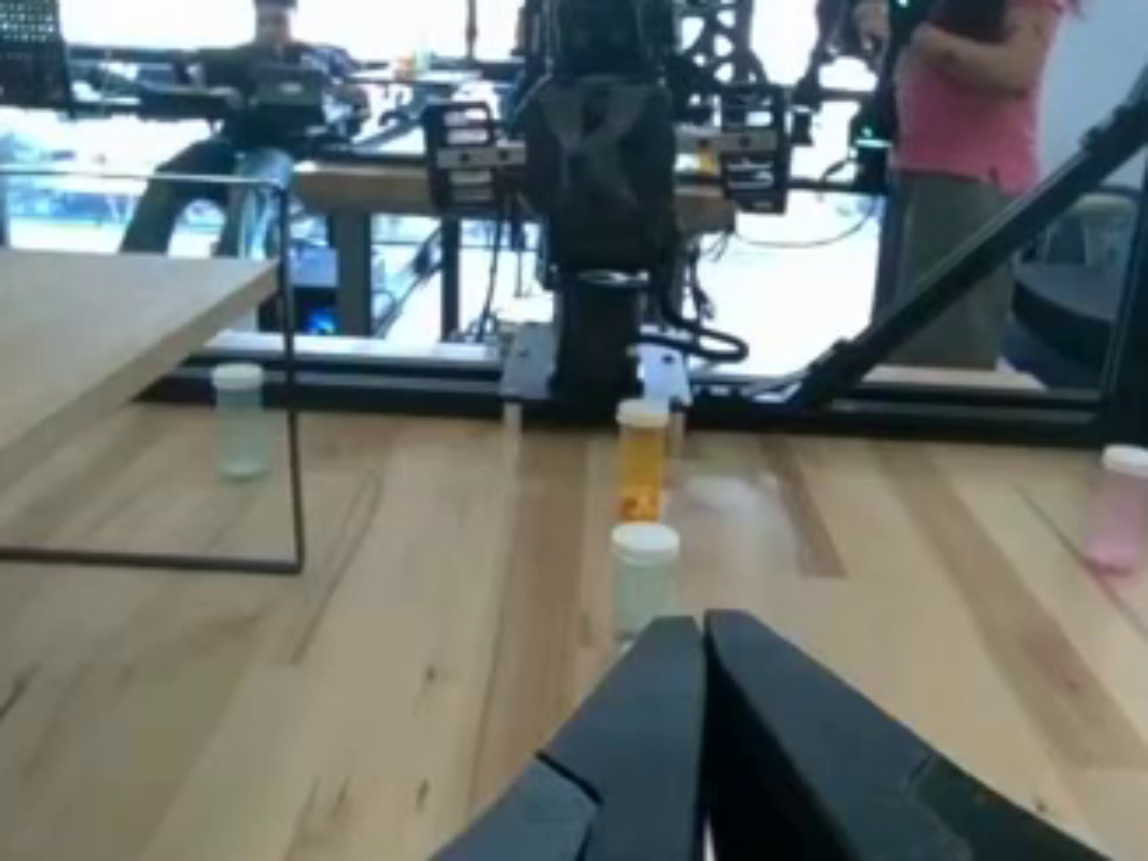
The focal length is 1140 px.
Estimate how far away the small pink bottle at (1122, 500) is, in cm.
61.7
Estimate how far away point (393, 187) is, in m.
1.984
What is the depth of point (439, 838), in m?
0.369
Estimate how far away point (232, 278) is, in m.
0.456
